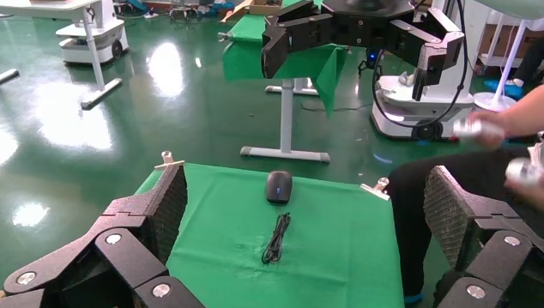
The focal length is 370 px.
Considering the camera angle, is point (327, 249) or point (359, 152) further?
point (359, 152)

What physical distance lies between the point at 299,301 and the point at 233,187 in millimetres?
336

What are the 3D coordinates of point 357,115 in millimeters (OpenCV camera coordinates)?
(662, -299, 2880)

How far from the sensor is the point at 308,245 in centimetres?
75.2

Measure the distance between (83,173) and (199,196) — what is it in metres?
1.688

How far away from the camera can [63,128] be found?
2673mm

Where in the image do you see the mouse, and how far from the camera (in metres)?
(279, 186), 0.857 metres

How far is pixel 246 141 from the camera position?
2.601 meters

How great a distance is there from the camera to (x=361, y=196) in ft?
2.907

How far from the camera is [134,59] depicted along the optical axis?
382.7 centimetres

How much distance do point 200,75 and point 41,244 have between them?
215.1cm

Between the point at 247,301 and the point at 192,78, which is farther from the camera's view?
the point at 192,78

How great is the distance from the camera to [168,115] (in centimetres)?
288.9

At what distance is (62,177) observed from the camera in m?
2.225

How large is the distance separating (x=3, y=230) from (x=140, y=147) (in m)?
0.901

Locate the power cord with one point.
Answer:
[275, 238]

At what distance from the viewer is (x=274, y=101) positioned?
122.53 inches

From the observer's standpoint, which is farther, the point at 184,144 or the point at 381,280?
the point at 184,144

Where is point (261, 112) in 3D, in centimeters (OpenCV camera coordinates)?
(-8.3, -32.5, 296.3)
